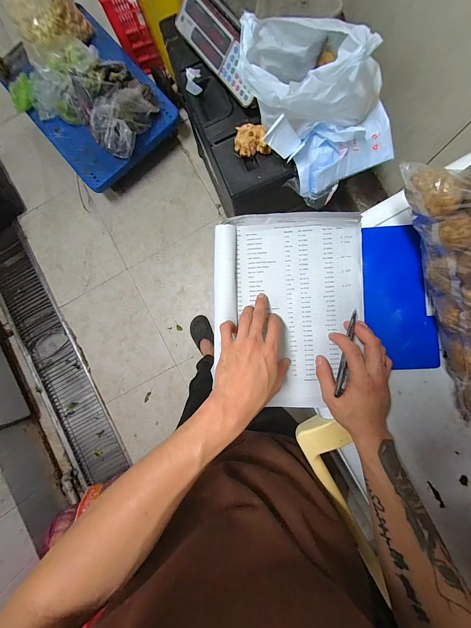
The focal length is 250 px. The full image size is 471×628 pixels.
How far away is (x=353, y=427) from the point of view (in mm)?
342

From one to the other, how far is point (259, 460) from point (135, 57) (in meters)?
1.93

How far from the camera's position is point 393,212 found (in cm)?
40.1

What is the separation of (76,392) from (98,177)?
1129mm

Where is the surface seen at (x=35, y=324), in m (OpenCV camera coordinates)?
(-1.157, 0.063, 1.428)

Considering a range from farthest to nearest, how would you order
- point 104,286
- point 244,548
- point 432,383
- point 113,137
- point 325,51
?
point 104,286 > point 113,137 > point 325,51 > point 432,383 > point 244,548

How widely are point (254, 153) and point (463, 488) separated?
0.84m

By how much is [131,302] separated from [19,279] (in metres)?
0.69

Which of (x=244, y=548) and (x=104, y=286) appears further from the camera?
(x=104, y=286)

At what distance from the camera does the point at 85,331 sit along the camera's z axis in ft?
4.46

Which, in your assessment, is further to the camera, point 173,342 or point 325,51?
point 173,342

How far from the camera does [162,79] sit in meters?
1.24

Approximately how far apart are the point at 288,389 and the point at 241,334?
5.15 inches

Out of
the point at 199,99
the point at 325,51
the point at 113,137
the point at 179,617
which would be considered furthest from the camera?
the point at 113,137

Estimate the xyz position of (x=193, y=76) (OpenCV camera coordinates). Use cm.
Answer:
(-12.3, -70.6, 73.1)

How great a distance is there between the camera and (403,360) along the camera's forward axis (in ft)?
1.41

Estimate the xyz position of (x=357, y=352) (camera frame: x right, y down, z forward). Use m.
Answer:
(0.169, 0.053, 0.340)

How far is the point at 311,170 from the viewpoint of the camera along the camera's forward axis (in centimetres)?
69.8

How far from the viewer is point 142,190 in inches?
54.45

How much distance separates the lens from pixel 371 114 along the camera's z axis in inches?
26.12

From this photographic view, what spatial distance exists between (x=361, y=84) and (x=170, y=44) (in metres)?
0.62

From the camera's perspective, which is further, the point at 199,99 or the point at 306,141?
the point at 199,99

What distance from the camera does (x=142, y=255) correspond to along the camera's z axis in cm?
135.8
